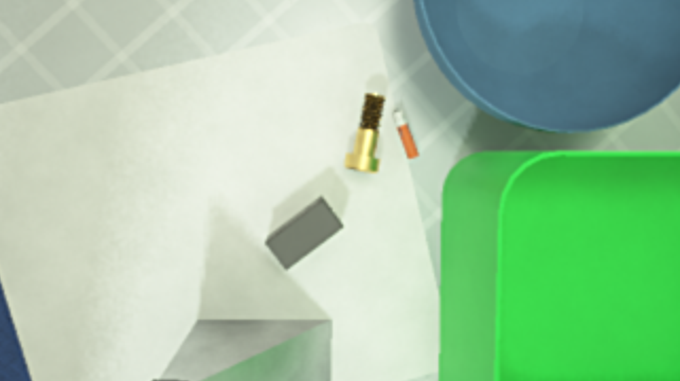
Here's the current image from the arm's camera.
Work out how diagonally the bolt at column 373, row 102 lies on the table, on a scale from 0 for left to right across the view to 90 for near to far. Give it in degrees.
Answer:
79 deg.
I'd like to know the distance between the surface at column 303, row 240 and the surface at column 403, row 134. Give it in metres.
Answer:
0.127 meters.
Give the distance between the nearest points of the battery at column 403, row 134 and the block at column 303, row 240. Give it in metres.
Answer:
0.081 meters.
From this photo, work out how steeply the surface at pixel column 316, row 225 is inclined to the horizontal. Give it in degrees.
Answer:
0 deg.
